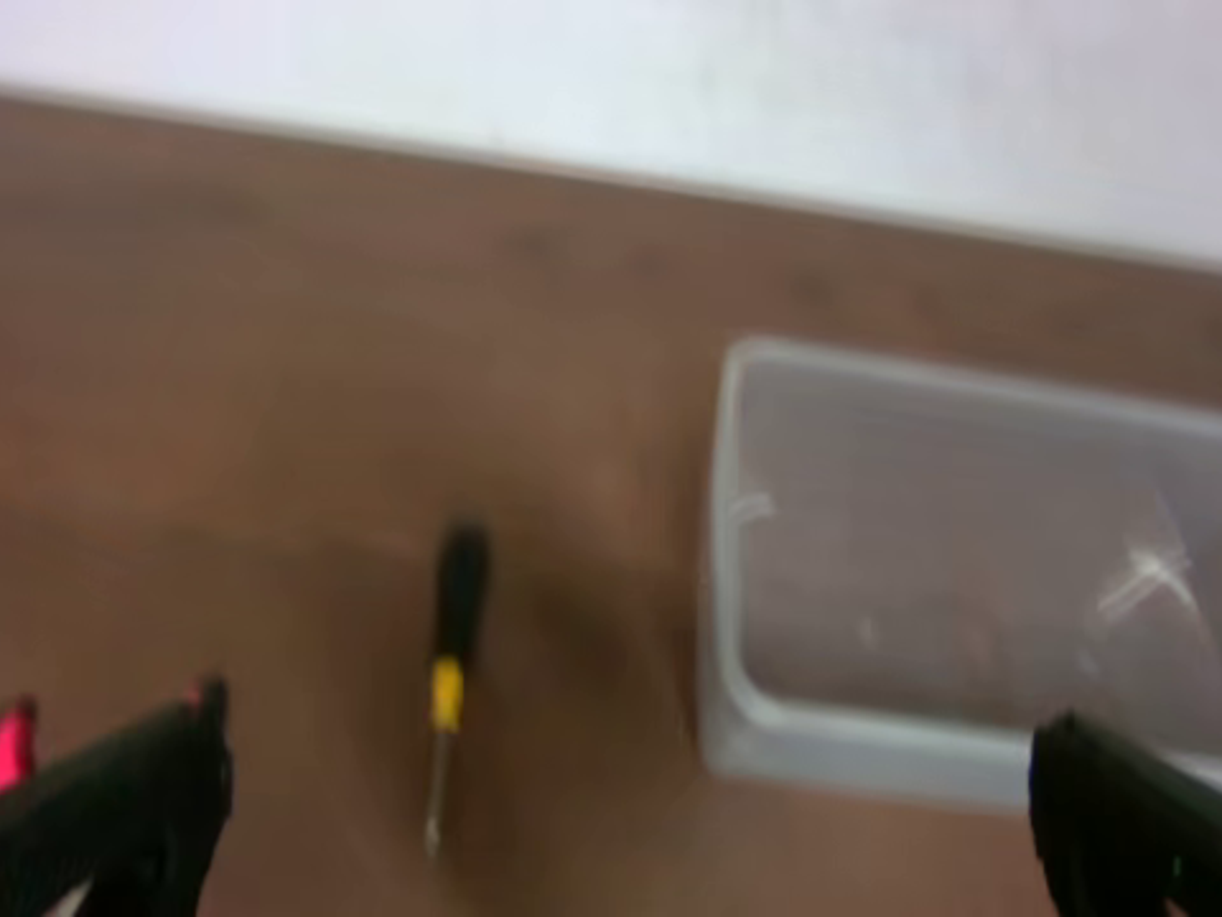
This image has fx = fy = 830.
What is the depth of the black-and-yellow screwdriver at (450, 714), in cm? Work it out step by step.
Physical size ≈ 15.0 cm
Endpoints: (438, 850), (468, 525)
Size in pixels = √((468 - 438)² + (850 - 525)²) = 326 px
Distance from the camera = focal length × physical size / size in pixels = 830 × 15.0 / 326 = 38.2 cm
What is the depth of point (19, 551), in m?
0.378
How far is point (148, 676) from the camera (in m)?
0.352
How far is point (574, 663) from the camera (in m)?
0.386
